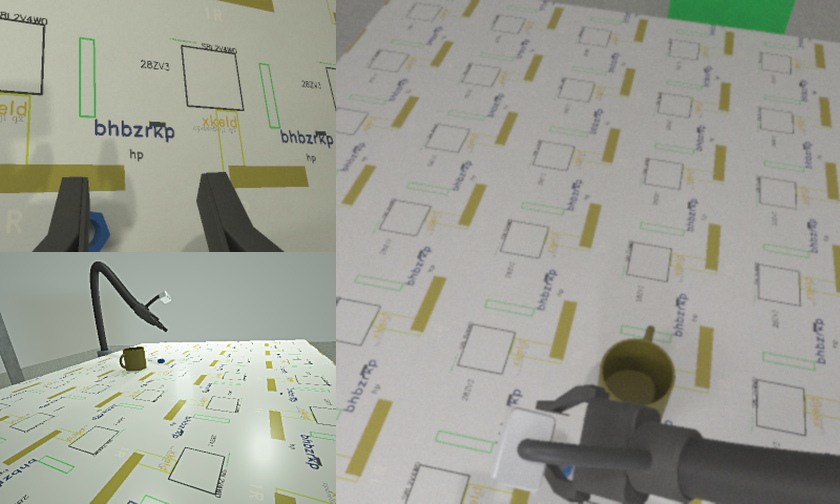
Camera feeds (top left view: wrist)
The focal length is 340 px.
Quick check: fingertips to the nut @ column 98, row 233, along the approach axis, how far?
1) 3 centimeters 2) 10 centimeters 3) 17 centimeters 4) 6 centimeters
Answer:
4
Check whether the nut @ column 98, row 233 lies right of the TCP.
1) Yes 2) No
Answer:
2
